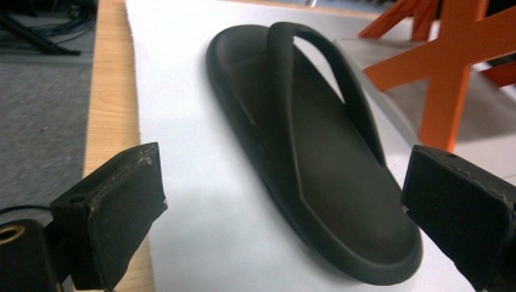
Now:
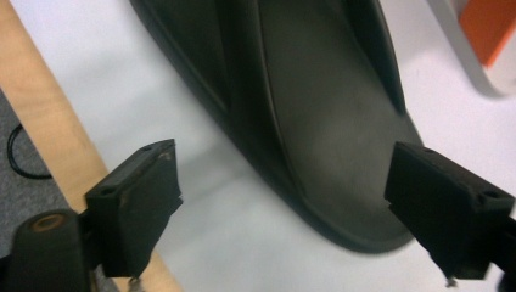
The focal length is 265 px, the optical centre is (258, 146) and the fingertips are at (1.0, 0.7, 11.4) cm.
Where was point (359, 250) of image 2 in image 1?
[360, 273]
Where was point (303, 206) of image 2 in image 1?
[306, 212]
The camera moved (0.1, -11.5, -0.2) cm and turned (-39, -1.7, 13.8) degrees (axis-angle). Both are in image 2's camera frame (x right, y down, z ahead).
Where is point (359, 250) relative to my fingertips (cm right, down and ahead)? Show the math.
In image 1: (360, 273)
Lens distortion: small
Corrected for the turn = (360, 273) rotated by (39, 1.7, -13.8) degrees = (369, 57)
Shift in y = 57 - 250 = -193 px
Pixels from centre = 57 - 146 = -89 px
Depth = (focal length × move down - pixels from centre × move ahead) / shift = (265 × (-11.5) - (-89) × (-0.2)) / (-193) = (-3047.5 - 17.8) / (-193) = -3065.3 / (-193) = 15.9 cm
Right of the camera = (x - centre x) × depth / focal length = (359 - 258) × 15.9 / 265 = 6.1 cm
Down from the camera = (y - centre y) × depth / focal length = (250 - 146) × 15.9 / 265 = 6.2 cm
From the fingertips = (right, down, depth) - fingertips = (6.1, 6.2, 15.9) - (1.0, 0.7, 11.4) = (5.1, 5.5, 4.5) cm
Would closing now pinch that exact spot? no
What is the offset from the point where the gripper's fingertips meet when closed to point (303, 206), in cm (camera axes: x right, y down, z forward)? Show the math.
In image 1: (306, 212)
Lens distortion: small
Corrected for the turn = (306, 212) rotated by (39, 1.7, -13.8) degrees = (311, 7)
Shift in y = 7 - 206 = -199 px
Pixels from centre = 7 - 146 = -139 px
Depth = (focal length × move down - pixels from centre × move ahead) / shift = (265 × (-11.5) - (-139) × (-0.2)) / (-199) = (-3047.5 - 27.8) / (-199) = -3075.3 / (-199) = 15.5 cm
Right of the camera = (x - centre x) × depth / focal length = (303 - 258) × 15.5 / 265 = 2.6 cm
Down from the camera = (y - centre y) × depth / focal length = (206 - 146) × 15.5 / 265 = 3.5 cm
From the fingertips = (right, down, depth) - fingertips = (2.6, 3.5, 15.5) - (1.0, 0.7, 11.4) = (1.6, 2.8, 4.1) cm
Would closing now pinch that exact spot? no
